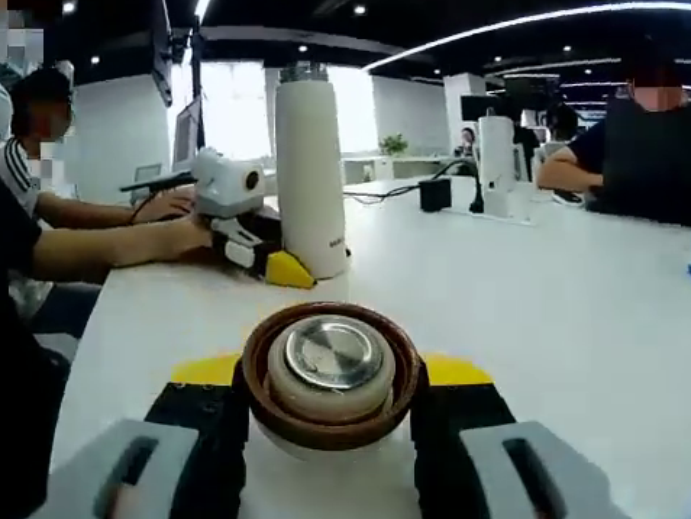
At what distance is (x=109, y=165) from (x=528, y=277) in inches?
184.78

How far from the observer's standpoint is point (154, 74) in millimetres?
600

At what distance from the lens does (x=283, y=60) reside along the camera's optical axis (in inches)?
169.00

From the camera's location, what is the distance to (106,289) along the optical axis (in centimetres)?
26.7

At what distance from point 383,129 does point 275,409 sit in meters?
6.003

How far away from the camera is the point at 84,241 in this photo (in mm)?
305

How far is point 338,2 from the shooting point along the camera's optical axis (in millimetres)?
2865

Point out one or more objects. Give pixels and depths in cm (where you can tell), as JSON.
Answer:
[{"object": "cup lid", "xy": [329, 373], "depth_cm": 8.9}, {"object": "long white table", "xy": [600, 318]}]

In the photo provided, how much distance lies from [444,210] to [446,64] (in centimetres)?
619.1

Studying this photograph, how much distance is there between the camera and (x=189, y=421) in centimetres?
6.4

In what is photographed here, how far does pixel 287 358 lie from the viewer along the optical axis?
0.092m

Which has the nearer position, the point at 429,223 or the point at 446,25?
the point at 429,223

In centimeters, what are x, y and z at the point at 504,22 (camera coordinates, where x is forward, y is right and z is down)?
(260.1, 211.7, -288.5)

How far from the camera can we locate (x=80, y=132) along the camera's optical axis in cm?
278.7

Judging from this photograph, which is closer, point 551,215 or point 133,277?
point 133,277

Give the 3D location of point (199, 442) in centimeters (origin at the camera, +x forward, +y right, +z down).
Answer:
(5.6, -3.3, 4.5)

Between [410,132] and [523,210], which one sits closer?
[523,210]

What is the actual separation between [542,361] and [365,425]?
0.443 ft
